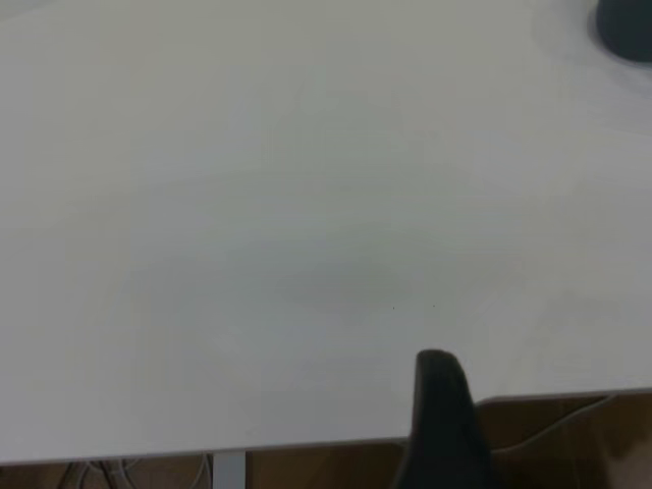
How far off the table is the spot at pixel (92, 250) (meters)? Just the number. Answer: 0.000
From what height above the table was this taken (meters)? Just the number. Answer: 0.453
